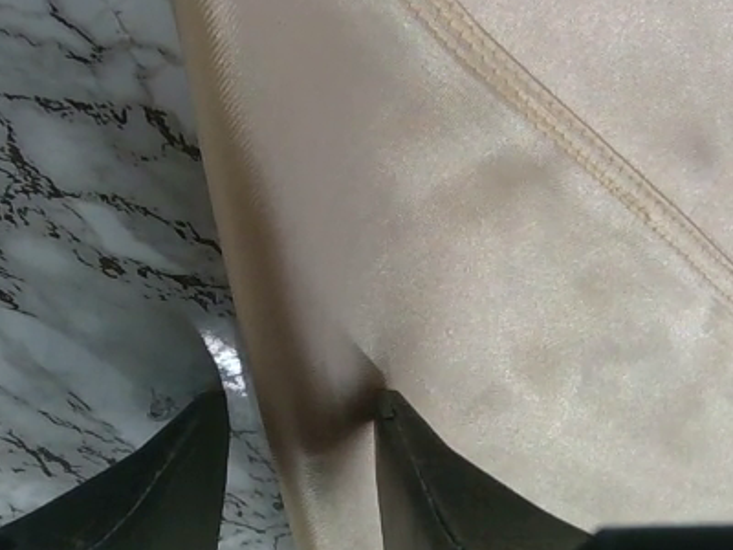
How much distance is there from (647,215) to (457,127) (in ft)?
0.170

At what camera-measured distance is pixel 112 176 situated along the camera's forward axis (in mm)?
123

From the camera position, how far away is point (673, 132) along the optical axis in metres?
0.152

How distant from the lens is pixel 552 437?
0.181 m

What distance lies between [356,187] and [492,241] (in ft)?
0.106

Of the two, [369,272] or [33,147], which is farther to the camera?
[369,272]

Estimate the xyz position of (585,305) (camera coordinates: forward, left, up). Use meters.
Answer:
(0.164, -0.049, -0.007)

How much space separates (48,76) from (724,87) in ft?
0.423

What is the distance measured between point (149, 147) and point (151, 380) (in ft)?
0.157

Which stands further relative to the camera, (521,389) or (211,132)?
(521,389)

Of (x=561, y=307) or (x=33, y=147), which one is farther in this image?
(x=561, y=307)

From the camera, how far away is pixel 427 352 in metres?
0.157

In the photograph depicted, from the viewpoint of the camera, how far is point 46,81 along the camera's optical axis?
0.370 ft

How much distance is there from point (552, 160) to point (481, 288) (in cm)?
3.0

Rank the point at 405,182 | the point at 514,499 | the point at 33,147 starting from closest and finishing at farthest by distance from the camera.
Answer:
the point at 514,499 → the point at 33,147 → the point at 405,182

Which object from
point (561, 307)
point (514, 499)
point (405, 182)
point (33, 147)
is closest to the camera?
point (514, 499)

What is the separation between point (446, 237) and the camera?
0.146 meters

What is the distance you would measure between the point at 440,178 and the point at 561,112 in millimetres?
26

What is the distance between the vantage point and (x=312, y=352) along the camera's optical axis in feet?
0.483

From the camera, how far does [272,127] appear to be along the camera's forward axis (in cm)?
12.4

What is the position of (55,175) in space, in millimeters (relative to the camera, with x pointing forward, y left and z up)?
(119, 52, 17)

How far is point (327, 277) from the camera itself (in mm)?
141

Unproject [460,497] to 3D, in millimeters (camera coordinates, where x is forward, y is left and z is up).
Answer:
(87, -12, -27)
